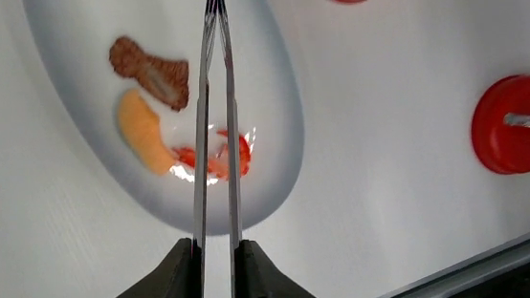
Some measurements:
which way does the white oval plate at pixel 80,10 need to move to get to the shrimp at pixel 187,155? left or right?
right
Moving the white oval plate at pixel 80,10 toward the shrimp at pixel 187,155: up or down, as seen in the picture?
down
